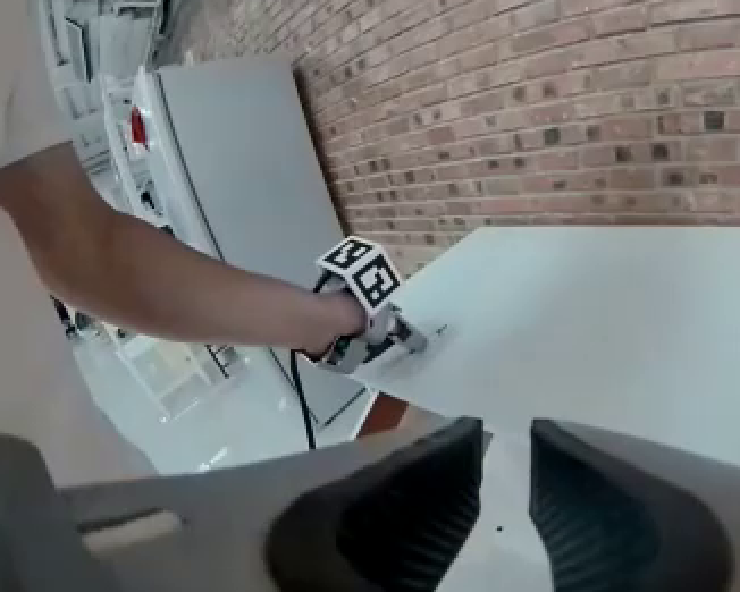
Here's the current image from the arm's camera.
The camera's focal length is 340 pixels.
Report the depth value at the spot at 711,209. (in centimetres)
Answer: About 46.7 cm.
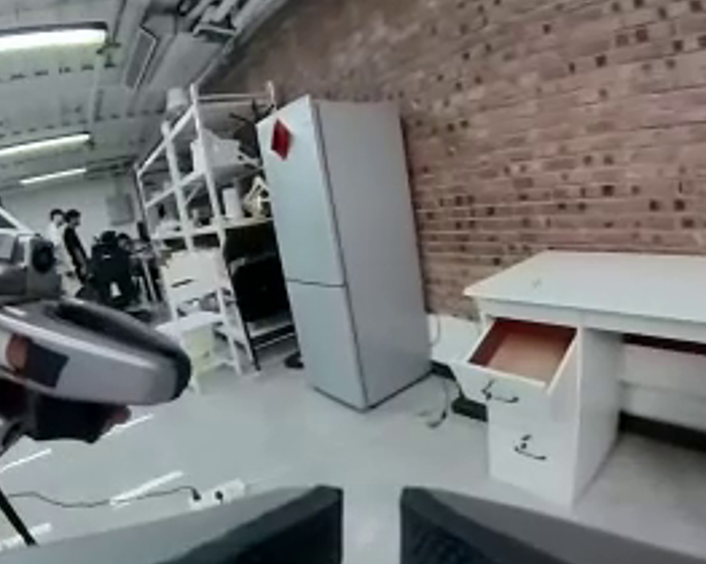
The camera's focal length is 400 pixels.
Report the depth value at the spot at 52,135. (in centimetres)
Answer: About 461.3 cm.
